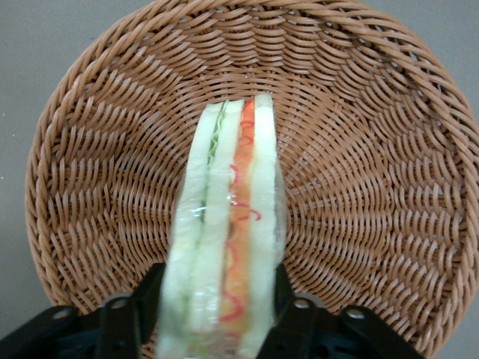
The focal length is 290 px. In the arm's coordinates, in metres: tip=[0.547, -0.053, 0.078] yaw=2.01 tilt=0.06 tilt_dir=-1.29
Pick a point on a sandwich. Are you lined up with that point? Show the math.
Sandwich: at (225, 247)
Spot straight below the gripper: (219, 276)
Error right in the picture ≈ 0.008 m
Error up in the picture ≈ 0.028 m
Picture right, in the arm's axes = (cos(yaw), sin(yaw)) = (cos(2.01), sin(2.01)) = (-0.425, 0.905)
Picture up, in the arm's axes = (-sin(yaw), cos(yaw)) = (-0.905, -0.425)
Move = error right × picture right + error up × picture up = 0.008 × (-0.425, 0.905) + 0.028 × (-0.905, -0.425) = (-0.029, -0.005) m
Target = tip + move = (0.547, -0.053) + (-0.029, -0.005) = (0.518, -0.058) m
Distance to move = √((-0.029)² + (-0.005)²) = 0.029 m
Lined up (within 0.02 m)? 0.029 ≥ 0.02, so no
